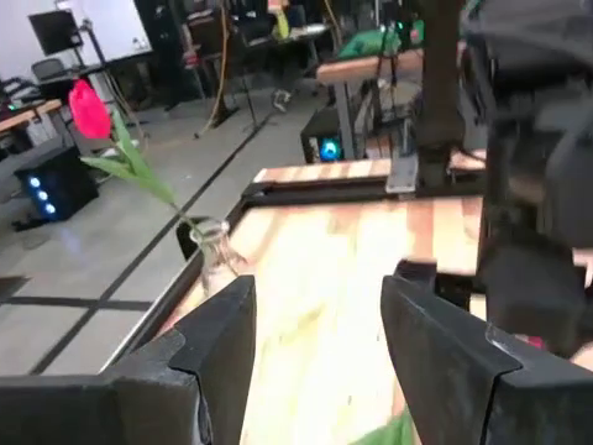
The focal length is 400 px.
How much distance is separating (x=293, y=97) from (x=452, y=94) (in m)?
4.461

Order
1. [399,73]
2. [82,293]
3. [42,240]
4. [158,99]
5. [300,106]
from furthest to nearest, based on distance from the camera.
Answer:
1. [158,99]
2. [300,106]
3. [42,240]
4. [82,293]
5. [399,73]

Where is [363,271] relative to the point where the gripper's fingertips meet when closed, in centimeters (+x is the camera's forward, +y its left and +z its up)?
(46.7, -9.0, -5.0)

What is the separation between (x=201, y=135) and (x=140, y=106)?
1.409 meters

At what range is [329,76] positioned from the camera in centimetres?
194.3

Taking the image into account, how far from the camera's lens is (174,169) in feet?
12.211

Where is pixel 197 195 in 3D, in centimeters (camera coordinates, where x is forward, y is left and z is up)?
(311.9, 78.4, 20.9)

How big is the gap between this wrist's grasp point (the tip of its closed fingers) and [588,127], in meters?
0.175

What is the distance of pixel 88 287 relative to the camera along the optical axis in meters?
2.303

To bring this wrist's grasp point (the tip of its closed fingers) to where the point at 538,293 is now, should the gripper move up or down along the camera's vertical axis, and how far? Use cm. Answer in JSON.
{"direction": "down", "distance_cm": 2.3}

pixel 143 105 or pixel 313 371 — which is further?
pixel 143 105

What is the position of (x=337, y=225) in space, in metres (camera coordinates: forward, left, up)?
(0.697, -0.071, -0.005)

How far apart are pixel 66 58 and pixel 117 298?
3.099m

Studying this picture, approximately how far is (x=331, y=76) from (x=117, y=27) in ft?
13.284

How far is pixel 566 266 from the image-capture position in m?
0.249

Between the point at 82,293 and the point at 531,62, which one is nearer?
the point at 531,62

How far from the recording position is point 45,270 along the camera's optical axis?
8.492 ft

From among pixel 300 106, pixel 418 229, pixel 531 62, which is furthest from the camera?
pixel 300 106

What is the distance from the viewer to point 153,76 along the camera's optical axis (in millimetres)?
5102

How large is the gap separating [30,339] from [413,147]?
2.110 m

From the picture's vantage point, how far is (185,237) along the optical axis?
73.7 cm

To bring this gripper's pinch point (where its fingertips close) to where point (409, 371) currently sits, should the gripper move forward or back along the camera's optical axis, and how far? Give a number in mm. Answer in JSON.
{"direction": "back", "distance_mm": 21}

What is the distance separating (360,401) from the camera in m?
0.402

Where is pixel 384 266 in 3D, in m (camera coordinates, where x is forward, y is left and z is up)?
(0.578, -0.126, -0.063)

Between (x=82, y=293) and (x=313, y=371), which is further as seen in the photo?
(x=82, y=293)

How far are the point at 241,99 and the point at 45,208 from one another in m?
2.713

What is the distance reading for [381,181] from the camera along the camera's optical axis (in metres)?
0.777
